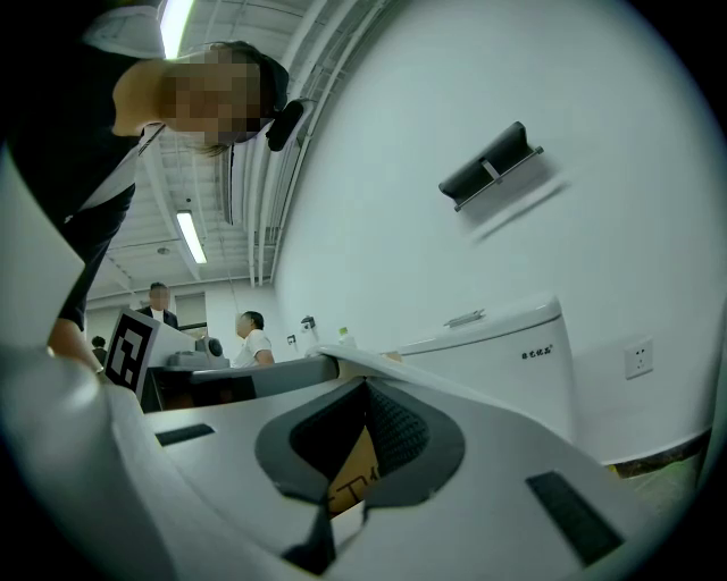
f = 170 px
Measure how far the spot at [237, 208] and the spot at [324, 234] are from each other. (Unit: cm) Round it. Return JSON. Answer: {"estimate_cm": 152}
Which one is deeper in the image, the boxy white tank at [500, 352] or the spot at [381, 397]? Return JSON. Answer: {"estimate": "boxy white tank at [500, 352]"}
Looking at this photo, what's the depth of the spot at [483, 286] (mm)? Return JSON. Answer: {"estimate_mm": 445}
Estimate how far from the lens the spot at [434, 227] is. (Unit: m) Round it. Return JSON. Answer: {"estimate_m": 0.55}
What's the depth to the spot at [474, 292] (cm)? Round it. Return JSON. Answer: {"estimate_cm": 47}
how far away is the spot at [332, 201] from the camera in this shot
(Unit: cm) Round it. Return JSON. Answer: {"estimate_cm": 111}
